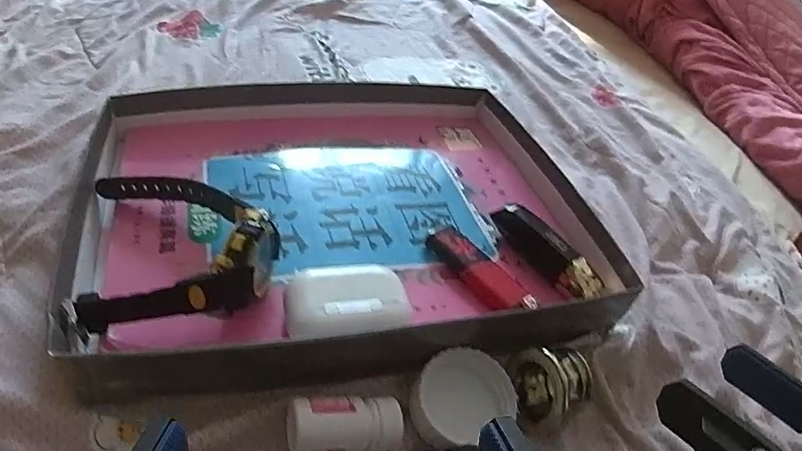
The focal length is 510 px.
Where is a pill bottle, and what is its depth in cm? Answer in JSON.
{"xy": [344, 427], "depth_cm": 20.7}
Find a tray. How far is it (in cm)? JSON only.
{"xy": [346, 348], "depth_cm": 21.6}
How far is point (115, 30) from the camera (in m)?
0.46
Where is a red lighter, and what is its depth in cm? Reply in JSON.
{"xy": [474, 266], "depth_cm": 27.5}
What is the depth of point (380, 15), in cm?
57.2
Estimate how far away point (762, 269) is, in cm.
34.1
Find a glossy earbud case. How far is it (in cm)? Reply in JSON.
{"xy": [342, 303], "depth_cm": 23.3}
